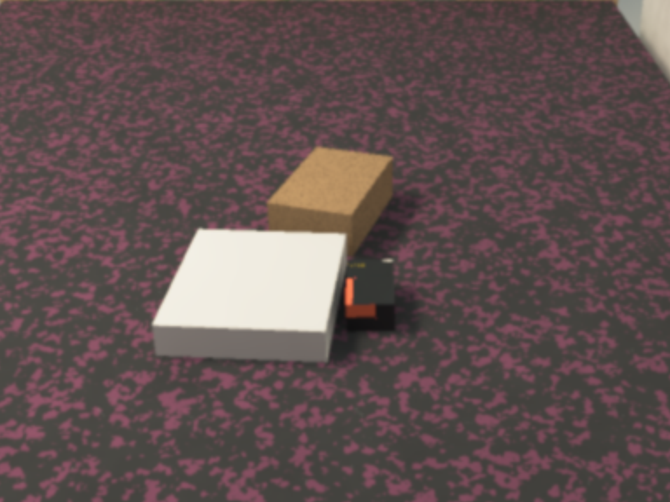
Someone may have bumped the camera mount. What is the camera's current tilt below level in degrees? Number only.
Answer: 31
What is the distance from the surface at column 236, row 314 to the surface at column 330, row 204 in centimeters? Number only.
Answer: 19.5
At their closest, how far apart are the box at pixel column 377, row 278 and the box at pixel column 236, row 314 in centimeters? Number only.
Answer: 0.7
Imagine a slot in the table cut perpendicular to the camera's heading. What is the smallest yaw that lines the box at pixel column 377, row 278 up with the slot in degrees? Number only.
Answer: 88
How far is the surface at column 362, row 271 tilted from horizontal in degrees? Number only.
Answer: 0
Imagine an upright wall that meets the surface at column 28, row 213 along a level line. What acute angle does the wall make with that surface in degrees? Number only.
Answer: 90
